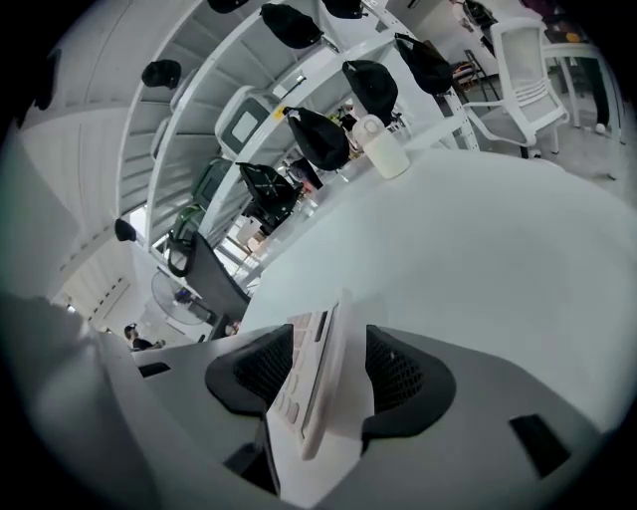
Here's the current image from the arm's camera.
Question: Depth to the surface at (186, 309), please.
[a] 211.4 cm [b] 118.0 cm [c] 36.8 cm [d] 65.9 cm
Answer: [a] 211.4 cm

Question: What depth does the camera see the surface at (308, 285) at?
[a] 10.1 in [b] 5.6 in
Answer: [a] 10.1 in

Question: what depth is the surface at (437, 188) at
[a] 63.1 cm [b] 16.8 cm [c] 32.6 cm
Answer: [b] 16.8 cm

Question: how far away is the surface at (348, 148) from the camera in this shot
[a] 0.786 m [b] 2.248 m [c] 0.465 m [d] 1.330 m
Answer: [c] 0.465 m

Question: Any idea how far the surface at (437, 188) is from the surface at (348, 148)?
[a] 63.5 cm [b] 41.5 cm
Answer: [b] 41.5 cm

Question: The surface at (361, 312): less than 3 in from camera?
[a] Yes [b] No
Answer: [b] No

